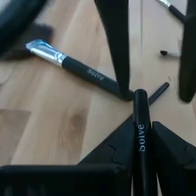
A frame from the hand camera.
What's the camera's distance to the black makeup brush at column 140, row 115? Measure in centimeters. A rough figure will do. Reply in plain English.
The black makeup brush at column 140, row 115 appears at a camera distance of 10 cm.

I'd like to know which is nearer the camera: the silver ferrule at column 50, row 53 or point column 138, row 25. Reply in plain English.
In the depth comparison of the silver ferrule at column 50, row 53 and point column 138, row 25, the closer one is the silver ferrule at column 50, row 53.

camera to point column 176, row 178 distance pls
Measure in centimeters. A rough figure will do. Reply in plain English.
Along the camera's viewing axis, point column 176, row 178 is 6 cm out.

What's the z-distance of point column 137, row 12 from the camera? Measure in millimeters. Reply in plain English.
The camera sees point column 137, row 12 at a depth of 240 mm.

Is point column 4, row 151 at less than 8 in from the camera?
yes

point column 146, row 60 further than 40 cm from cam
no

